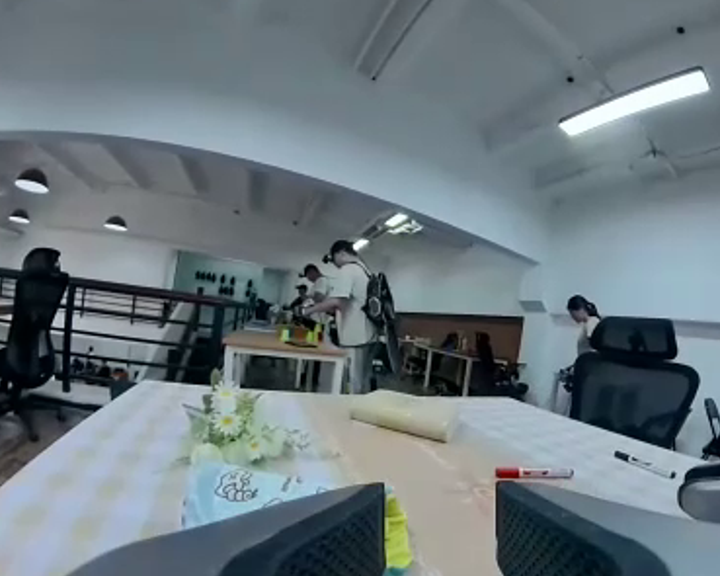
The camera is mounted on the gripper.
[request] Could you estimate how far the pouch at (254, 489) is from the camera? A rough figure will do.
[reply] About 10 in from the camera.
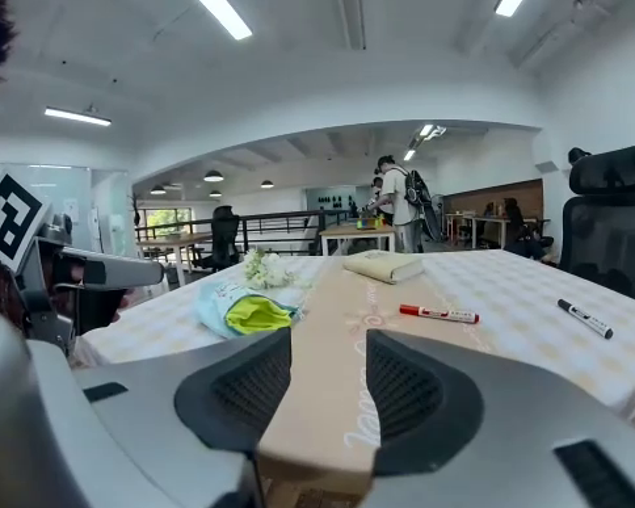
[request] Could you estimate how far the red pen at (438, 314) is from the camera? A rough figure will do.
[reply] About 13 in from the camera.
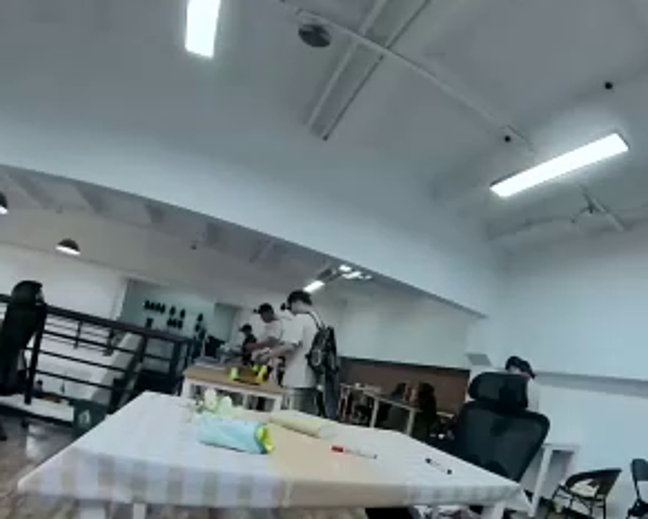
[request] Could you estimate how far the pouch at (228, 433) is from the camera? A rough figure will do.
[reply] About 32 in from the camera.
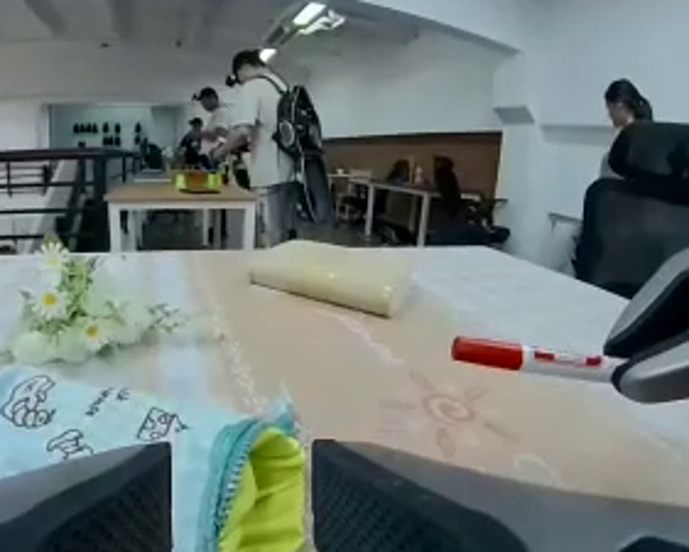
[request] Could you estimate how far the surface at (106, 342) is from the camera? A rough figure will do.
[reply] About 12 in from the camera.
